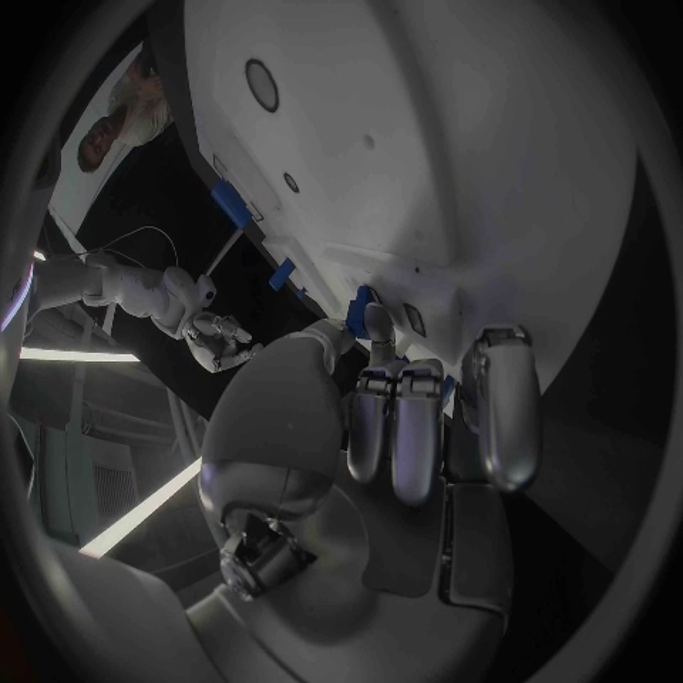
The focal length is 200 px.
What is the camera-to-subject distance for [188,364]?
1123 millimetres

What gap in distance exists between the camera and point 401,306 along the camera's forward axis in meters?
0.113

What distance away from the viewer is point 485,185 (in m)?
0.038

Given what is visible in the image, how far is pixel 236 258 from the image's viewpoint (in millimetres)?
1101

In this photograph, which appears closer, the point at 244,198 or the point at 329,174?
the point at 329,174

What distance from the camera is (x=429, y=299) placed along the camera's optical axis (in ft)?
0.282

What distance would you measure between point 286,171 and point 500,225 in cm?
10.7

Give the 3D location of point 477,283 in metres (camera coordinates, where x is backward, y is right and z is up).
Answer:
(-0.065, 0.053, 0.019)

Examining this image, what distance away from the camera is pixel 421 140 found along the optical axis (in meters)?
0.036

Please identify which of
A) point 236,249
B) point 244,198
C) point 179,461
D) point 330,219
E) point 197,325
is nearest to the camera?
point 330,219

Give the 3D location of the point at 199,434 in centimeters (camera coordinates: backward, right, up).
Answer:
(-210.8, -197.8, -102.0)

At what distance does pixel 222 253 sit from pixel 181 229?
29.9 centimetres

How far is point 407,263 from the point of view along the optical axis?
9.4cm

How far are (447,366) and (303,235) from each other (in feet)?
0.528

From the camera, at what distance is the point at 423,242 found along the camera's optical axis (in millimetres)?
63

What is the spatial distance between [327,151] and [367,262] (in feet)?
0.209

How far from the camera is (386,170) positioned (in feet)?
0.167

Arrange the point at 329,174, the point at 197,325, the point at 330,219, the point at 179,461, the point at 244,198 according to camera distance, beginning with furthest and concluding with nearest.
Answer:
1. the point at 179,461
2. the point at 197,325
3. the point at 244,198
4. the point at 330,219
5. the point at 329,174

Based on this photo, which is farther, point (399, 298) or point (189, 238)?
point (189, 238)

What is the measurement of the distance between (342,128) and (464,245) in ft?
0.174

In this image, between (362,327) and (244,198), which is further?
(244,198)

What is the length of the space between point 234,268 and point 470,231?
1345 millimetres

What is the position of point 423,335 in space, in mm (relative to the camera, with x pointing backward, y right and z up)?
(-116, 50, 3)
